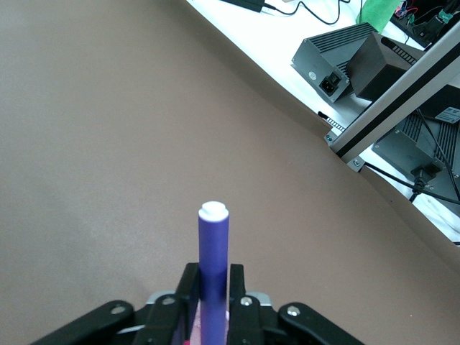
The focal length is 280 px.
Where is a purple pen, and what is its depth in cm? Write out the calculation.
Location: (214, 237)
Opposite edges: (200, 273), (227, 273)
Size in pixels = 227 − 200 = 27 px
True size ≈ 1.4 cm
Distance from the camera = focal length × true size ÷ size in pixels = 280 × 1.4 ÷ 27 = 14.5 cm
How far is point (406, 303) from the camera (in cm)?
34.9
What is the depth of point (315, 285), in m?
0.322
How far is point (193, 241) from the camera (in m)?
0.303
